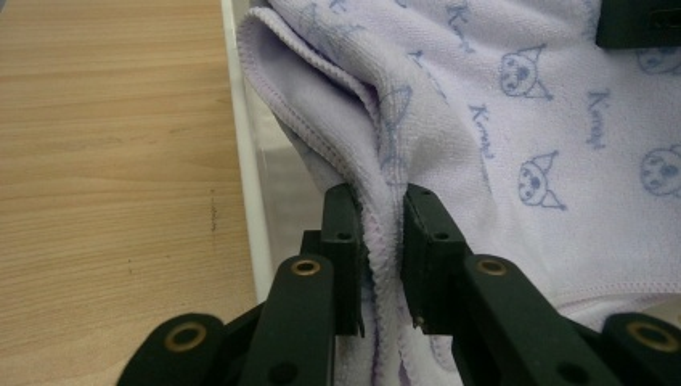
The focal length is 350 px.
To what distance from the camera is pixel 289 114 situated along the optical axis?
99 millimetres

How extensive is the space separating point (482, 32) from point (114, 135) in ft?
0.752

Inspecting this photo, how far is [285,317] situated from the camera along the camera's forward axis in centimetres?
5.7

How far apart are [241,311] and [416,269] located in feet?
0.400

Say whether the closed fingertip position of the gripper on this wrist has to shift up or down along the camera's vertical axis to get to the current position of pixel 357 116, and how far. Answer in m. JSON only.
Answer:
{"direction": "up", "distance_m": 0.029}

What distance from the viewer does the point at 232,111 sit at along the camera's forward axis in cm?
25.7

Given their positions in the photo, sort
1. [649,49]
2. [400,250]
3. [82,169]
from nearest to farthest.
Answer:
[400,250], [649,49], [82,169]

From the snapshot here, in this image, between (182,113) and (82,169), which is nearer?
(82,169)

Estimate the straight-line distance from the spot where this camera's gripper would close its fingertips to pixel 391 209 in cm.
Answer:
2.0

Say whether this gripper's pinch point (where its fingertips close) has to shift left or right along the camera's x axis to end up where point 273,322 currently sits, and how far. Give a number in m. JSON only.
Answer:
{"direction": "left", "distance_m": 0.020}

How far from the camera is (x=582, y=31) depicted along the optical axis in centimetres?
16.1

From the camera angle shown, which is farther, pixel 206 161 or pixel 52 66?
pixel 52 66

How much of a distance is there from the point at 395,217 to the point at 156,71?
0.258 metres

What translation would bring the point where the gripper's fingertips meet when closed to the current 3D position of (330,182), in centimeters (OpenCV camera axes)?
(-1.3, -1.1, -0.8)

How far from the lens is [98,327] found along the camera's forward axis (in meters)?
0.164

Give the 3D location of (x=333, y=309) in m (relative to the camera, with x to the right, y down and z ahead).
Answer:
(-0.001, 0.021, 0.063)

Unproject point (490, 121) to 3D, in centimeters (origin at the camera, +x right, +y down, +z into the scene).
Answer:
(7.1, -3.4, 16.4)

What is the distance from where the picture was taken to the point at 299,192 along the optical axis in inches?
8.57

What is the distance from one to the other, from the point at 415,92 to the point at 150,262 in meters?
0.162

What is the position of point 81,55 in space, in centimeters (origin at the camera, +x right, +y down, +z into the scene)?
(-20.4, -10.8, 27.1)

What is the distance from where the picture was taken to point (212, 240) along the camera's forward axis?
19.5cm

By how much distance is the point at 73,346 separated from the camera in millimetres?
158

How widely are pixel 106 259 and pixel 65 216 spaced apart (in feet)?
0.131

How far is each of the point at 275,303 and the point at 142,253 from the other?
15.8cm

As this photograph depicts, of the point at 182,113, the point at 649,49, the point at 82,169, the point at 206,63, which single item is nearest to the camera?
the point at 649,49

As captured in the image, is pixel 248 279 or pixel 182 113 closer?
pixel 248 279

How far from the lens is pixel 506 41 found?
16.2cm
